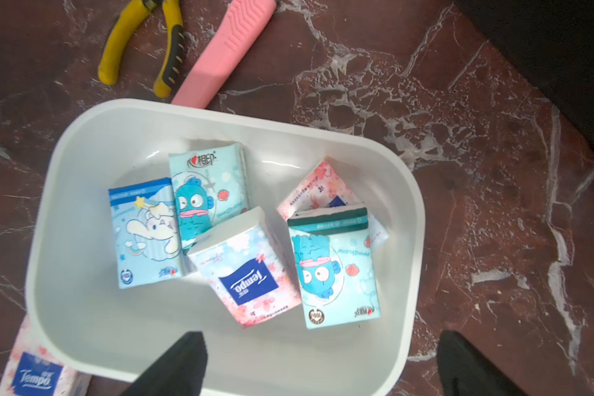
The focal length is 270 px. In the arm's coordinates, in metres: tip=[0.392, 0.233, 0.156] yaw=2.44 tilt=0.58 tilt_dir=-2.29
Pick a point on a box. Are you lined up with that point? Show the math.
Box: at (67, 163)
Spot straight below the gripper: (320, 288)
Gap right in the image ≈ -0.170 m
Gap up in the image ≈ 0.077 m
Image right, in the arm's axes = (cos(yaw), sin(yaw)) = (cos(2.44), sin(2.44)) = (-0.764, 0.645)
Image up, in the arm's axes = (-sin(yaw), cos(yaw)) = (-0.645, -0.764)
Move = gap right * image right + gap up * image up = -0.170 * (-0.764, 0.645) + 0.077 * (-0.645, -0.764) = (0.080, -0.168) m
New position = tip + move = (0.392, 0.233) + (0.080, -0.168) = (0.472, 0.065) m
Length of the move = sqrt(0.080^2 + (-0.168)^2) = 0.186 m
Lined up (within 0.02 m)? 0.186 >= 0.02, so no
